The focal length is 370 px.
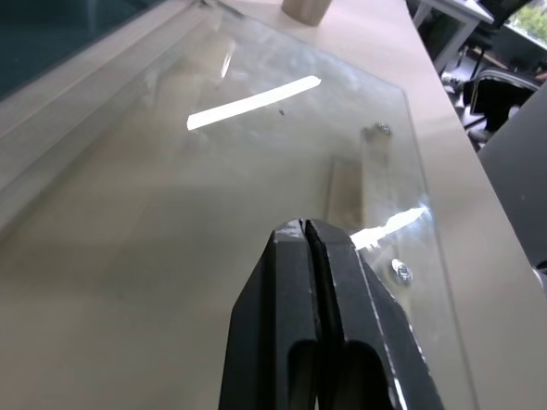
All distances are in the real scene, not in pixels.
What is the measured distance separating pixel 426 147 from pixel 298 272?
0.808ft

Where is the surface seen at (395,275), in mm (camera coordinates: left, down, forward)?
(-58, 34, 173)

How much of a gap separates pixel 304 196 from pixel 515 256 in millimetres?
152

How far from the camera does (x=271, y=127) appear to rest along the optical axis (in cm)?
21.6

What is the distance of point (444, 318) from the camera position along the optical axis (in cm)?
16.9

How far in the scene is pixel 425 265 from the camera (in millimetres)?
186

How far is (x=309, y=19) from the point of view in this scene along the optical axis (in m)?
0.394

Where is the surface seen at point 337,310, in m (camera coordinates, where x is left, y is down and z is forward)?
(-0.011, 0.018, 0.061)

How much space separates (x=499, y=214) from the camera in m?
0.259

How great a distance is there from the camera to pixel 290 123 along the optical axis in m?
0.224

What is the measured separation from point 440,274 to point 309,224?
132 millimetres

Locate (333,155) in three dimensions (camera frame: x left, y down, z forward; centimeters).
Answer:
(-3.5, -2.9, 21.8)

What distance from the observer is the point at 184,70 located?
0.215 meters

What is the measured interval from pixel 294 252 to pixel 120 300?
76 mm

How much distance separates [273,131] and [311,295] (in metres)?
0.161

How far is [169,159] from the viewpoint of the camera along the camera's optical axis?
0.168 metres

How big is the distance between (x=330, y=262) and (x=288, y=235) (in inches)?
0.53

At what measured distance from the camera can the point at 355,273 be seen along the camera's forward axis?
6.9cm
